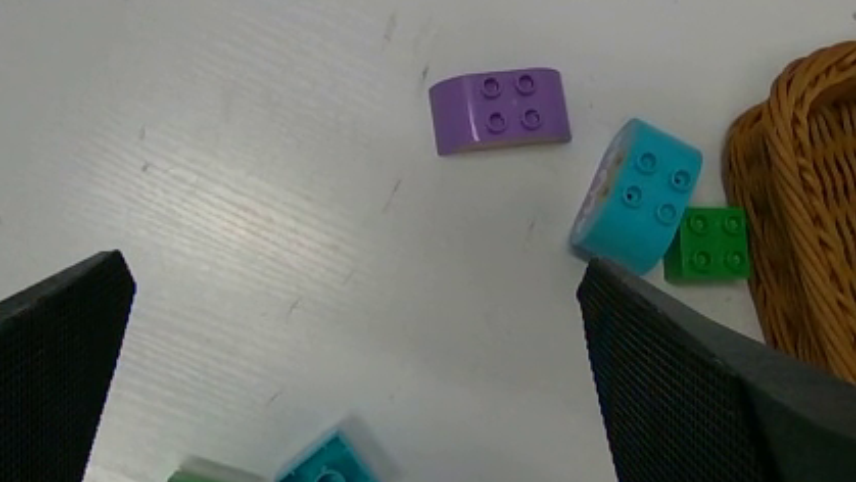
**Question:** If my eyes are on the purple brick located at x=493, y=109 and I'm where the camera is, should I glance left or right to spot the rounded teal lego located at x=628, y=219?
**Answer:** right

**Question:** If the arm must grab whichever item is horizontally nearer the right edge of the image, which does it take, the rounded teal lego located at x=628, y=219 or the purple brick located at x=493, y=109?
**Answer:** the rounded teal lego

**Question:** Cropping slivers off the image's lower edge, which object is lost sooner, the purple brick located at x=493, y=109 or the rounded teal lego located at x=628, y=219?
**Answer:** the rounded teal lego

